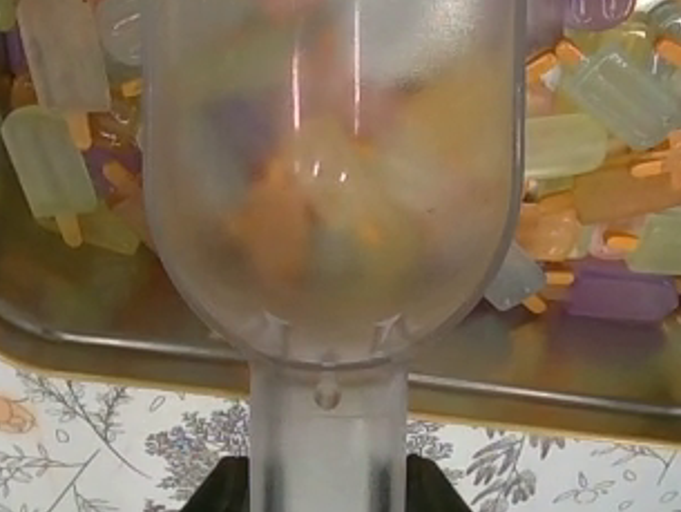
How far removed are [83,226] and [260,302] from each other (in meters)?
0.098

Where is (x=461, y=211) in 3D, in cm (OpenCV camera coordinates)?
(1.7, -0.6, 12.5)

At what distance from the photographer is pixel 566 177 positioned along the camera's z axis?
21.0 cm

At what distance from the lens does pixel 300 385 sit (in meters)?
0.130

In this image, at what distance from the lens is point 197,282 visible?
0.125 m

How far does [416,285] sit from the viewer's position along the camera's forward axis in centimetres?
12.7

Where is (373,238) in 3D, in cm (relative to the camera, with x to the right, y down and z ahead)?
(0.5, -0.2, 12.3)

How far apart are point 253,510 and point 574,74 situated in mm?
119

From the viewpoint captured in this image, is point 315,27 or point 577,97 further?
point 577,97

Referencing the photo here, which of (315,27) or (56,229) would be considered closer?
(315,27)

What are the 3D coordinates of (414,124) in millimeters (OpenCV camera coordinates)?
(10, -18, 120)

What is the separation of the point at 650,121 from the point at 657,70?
1.3cm

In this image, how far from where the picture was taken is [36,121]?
19.0 centimetres

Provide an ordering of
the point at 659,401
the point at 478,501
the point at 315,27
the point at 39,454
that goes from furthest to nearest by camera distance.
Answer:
1. the point at 39,454
2. the point at 659,401
3. the point at 315,27
4. the point at 478,501

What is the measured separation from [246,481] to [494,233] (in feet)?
0.167

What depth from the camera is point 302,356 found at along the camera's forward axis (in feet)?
0.417

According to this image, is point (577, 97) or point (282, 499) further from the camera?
point (577, 97)

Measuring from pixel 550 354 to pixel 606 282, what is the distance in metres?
0.023

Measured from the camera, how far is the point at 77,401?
305mm

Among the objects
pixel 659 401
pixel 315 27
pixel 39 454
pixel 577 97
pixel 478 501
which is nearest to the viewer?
pixel 478 501

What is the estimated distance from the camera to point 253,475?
0.131 m

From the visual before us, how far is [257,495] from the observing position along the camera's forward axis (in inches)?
5.08

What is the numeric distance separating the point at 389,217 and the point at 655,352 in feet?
0.429
